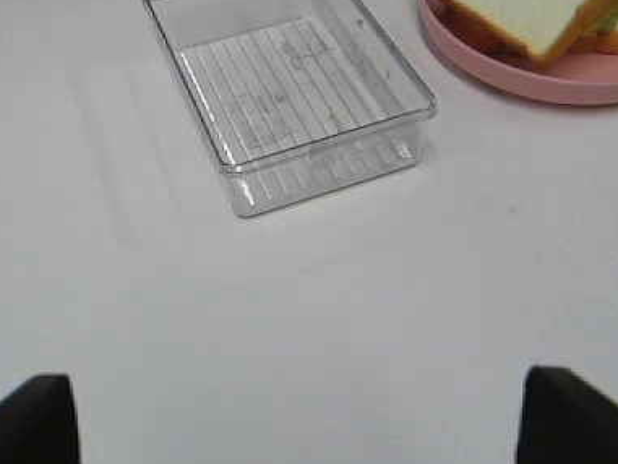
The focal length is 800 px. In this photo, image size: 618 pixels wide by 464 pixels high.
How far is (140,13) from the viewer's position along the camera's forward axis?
24.09 inches

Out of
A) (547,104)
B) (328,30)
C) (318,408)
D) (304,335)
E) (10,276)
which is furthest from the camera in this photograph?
(328,30)

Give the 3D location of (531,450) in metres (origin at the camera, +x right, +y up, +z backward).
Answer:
(0.032, -0.031, -0.116)

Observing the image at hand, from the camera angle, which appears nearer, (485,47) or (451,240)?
(451,240)

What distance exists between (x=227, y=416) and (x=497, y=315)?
0.150 m

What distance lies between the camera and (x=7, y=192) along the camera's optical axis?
19.42 inches

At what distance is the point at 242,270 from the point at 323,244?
0.161 feet

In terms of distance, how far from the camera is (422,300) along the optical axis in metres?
0.432

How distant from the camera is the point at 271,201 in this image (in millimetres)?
476

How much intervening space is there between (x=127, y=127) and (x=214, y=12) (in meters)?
0.113

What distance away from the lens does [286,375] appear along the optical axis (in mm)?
405

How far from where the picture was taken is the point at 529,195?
48.0 cm

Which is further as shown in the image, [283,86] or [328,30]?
[328,30]

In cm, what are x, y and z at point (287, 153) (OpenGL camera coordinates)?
(-1.2, 4.4, -44.5)

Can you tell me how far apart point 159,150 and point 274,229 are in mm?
103

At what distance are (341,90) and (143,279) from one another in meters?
0.197

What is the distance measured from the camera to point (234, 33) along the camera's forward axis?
0.591 meters

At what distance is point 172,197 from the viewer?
19.20 inches

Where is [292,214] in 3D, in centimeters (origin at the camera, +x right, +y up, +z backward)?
(-1.0, 1.0, -47.5)

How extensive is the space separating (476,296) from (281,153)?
0.432 ft

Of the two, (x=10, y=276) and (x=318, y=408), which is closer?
(x=318, y=408)

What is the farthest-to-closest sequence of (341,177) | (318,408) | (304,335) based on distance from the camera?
(341,177), (304,335), (318,408)

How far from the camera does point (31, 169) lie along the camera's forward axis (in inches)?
19.93
